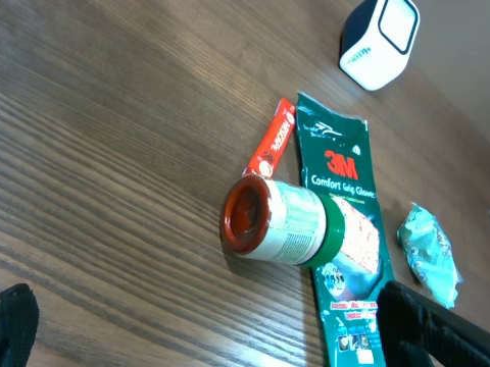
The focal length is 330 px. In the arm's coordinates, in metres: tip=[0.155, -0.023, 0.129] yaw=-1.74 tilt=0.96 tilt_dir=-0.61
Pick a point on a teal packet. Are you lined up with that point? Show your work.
Teal packet: at (332, 133)
Spot straight below the gripper: (85, 308)
Offset right in the image ≈ 0.256 m
Offset up in the image ≈ 0.204 m
Image right, in the arm's axes = (cos(yaw), sin(yaw)) = (cos(-1.74), sin(-1.74)) = (-0.168, -0.986)
Image up, in the arm's axes = (-sin(yaw), cos(yaw)) = (0.986, -0.168)
Move = offset right · image right + offset up · image up = 0.256 · (-0.168, -0.986) + 0.204 · (0.986, -0.168) = (0.158, -0.287) m
New position = tip + move = (0.155, -0.023) + (0.158, -0.287) = (0.313, -0.310) m
Length of the move = √(0.158² + (-0.287)²) = 0.328 m
Lined up (within 0.02 m)? 0.328 ≥ 0.02, so no
